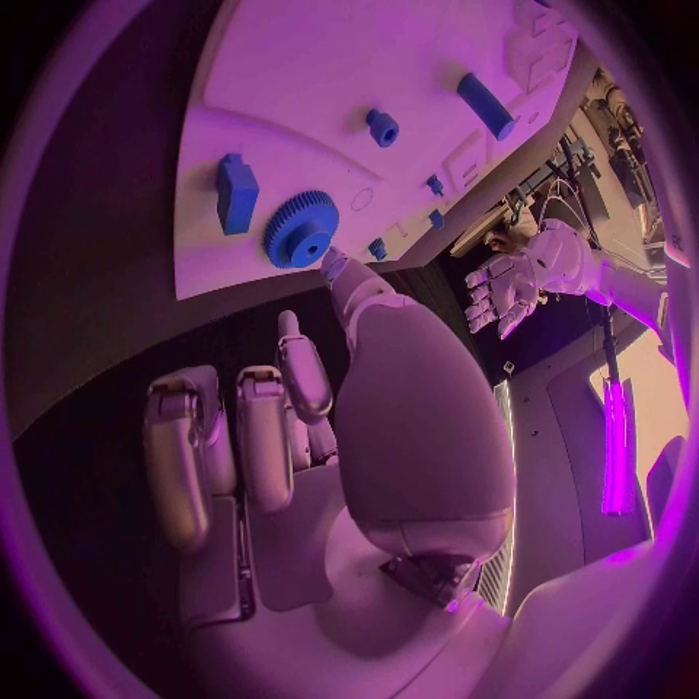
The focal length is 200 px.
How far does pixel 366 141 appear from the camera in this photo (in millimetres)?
88

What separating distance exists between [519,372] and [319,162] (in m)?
3.70

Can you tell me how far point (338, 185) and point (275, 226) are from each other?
0.173 feet

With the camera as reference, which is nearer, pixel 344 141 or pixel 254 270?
pixel 344 141

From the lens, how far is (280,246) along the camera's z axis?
12.7cm

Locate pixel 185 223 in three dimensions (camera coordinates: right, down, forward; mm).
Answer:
(-85, -54, 77)

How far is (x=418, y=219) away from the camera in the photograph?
264 mm

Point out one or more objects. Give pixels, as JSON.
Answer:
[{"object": "glowing light strip", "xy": [607, 439]}]

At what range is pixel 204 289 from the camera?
12.8cm

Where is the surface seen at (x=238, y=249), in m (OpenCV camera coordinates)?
(-0.075, -0.057, 0.121)

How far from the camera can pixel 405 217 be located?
23.5 centimetres

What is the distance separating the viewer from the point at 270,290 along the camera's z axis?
21.6 cm

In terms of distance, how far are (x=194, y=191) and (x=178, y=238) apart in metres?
0.03

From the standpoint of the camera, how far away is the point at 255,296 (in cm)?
20.6

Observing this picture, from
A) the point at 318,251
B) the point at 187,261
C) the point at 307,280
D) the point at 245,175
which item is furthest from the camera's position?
the point at 307,280

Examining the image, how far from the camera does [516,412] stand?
1891 mm

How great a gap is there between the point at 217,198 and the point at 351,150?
7.7cm

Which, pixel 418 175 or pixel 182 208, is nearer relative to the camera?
pixel 182 208
